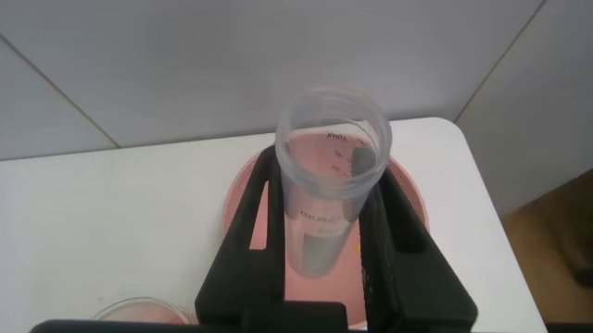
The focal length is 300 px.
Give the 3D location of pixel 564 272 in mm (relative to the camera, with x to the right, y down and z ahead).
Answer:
(831, 316, 916)

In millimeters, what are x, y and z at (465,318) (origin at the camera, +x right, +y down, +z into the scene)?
(36, 31, 63)

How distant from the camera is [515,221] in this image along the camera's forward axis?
993 mm

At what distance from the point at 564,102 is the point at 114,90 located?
19.69 inches

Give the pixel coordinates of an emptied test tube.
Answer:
[329,176]

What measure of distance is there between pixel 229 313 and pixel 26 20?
9.90 inches

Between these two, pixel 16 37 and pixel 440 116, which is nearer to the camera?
pixel 16 37

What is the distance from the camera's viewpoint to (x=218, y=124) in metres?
0.321

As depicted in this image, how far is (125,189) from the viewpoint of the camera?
12.42 inches

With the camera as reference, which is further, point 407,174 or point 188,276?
point 188,276

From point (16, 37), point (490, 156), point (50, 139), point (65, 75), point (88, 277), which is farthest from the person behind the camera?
point (490, 156)

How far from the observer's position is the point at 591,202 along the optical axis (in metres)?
1.010

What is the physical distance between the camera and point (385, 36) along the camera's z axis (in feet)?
0.802

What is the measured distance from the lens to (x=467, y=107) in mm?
346

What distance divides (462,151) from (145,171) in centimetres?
34.4

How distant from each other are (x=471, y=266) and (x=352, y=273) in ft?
0.375

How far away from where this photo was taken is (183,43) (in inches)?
8.98

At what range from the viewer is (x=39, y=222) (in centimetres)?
30.2
